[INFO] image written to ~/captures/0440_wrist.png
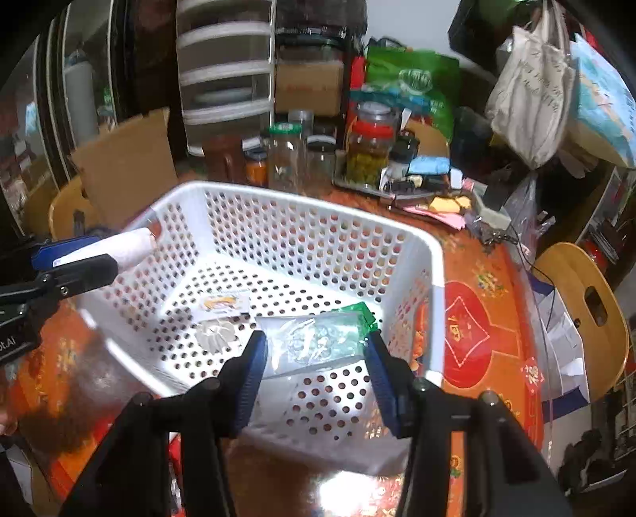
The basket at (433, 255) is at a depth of 19.6 centimetres.
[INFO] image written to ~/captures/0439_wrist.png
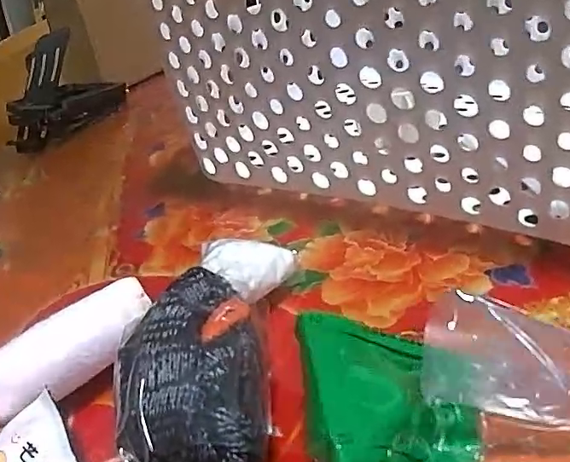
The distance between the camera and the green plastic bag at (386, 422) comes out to 11.2 centimetres.
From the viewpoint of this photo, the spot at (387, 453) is 10.8 centimetres away.
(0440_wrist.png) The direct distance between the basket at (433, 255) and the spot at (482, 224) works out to 36.5 centimetres.
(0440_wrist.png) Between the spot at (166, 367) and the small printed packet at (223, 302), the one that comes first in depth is the spot at (166, 367).
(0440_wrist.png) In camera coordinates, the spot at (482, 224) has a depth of 43.5 centimetres.
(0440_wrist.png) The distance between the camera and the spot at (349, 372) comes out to 23.8 centimetres.
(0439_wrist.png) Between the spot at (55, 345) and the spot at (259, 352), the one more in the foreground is the spot at (259, 352).
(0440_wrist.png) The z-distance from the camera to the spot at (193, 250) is 30.7 centimetres.
